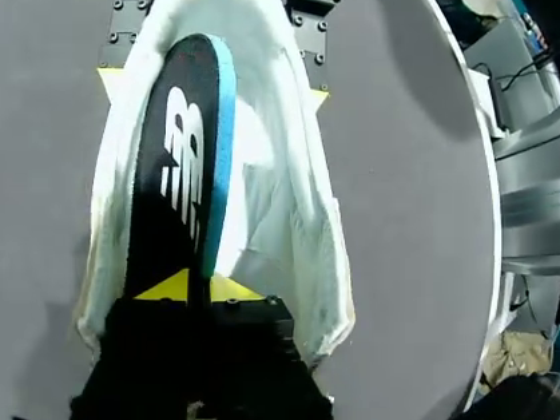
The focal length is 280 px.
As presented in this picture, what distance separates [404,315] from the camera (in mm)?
220

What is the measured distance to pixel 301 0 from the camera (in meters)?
0.122

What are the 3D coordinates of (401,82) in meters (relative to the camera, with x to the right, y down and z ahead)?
(0.125, -0.115, 0.239)

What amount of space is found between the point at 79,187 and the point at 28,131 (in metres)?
0.062

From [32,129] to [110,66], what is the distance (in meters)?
0.093

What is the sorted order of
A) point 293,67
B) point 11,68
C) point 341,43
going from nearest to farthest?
1. point 293,67
2. point 11,68
3. point 341,43

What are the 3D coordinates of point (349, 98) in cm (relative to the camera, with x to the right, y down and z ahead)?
(6.0, -8.7, 21.4)

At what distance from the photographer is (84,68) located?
14.8cm

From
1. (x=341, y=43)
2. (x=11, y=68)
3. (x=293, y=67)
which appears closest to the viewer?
(x=293, y=67)

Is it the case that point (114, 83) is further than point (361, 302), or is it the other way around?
point (361, 302)

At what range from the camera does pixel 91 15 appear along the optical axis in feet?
0.489

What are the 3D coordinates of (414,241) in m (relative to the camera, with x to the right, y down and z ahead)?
(0.119, 0.030, 0.227)

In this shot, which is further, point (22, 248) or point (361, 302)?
point (361, 302)

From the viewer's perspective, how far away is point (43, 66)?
13.6cm

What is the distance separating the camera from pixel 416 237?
8.97 inches

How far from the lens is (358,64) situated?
0.729 ft

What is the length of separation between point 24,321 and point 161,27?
205mm

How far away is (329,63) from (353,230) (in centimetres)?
13.5

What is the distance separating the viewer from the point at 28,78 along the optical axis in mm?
131

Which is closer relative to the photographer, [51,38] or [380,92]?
[51,38]

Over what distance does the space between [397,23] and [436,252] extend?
0.795 feet

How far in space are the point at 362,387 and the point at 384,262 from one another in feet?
0.364

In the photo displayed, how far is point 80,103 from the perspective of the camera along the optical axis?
0.147m
